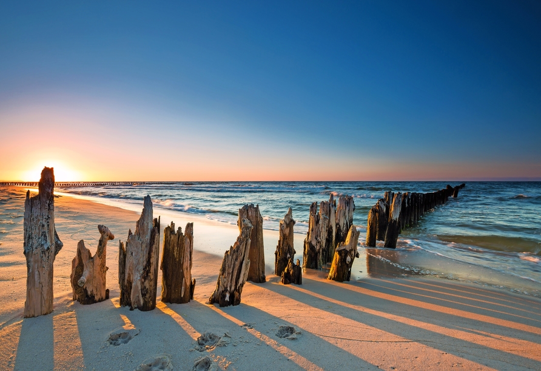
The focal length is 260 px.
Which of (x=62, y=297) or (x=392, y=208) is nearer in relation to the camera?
(x=62, y=297)

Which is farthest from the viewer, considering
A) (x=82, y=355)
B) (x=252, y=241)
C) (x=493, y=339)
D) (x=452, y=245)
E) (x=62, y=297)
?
(x=452, y=245)

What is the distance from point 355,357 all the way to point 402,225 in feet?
38.2

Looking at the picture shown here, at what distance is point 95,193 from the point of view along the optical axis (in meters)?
35.0

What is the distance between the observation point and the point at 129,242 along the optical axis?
124 inches

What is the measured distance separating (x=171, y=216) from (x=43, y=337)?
12605 millimetres

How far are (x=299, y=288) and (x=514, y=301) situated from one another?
3669 millimetres

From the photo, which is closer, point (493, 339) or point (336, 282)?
point (493, 339)

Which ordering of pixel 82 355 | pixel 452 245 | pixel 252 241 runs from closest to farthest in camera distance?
1. pixel 82 355
2. pixel 252 241
3. pixel 452 245

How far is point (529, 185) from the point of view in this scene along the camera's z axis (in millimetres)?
76688

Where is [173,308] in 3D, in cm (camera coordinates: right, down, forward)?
(-122, 154, 329)

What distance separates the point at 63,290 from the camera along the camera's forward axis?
3.69m

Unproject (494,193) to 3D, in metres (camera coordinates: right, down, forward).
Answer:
(36.76, 1.24, 42.94)

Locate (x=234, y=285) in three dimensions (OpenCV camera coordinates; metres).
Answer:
(-0.49, 1.35, 3.55)

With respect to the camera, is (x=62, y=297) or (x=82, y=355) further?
(x=62, y=297)

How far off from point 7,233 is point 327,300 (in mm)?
8258

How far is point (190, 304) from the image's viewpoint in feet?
11.4

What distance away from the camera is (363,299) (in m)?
4.16

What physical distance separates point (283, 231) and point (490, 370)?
3.49 metres

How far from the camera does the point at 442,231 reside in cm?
1208

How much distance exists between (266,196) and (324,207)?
26.8 meters

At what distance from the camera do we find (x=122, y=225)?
9.95 meters

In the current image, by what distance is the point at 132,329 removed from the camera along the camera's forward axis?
8.97ft
